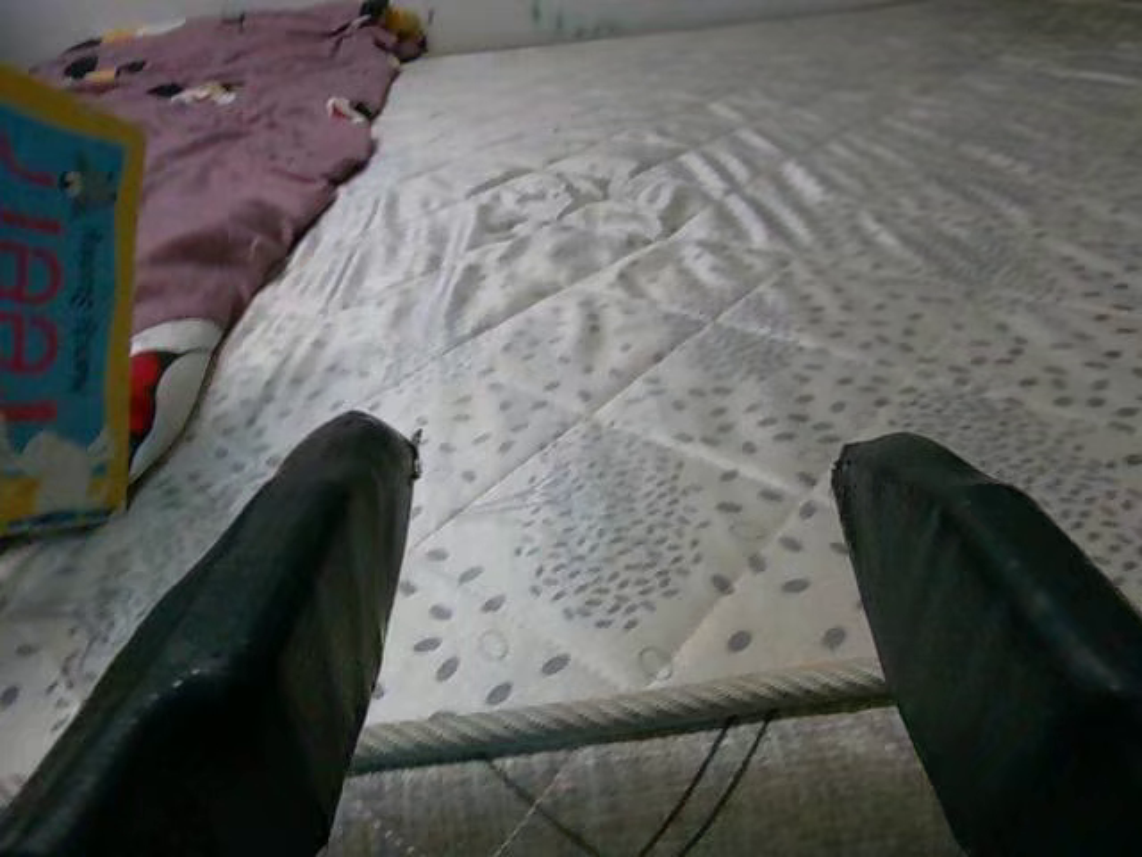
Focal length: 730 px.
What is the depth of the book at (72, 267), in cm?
29.4
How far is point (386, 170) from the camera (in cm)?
70.5
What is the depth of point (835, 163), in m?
0.593
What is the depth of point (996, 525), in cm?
7.0
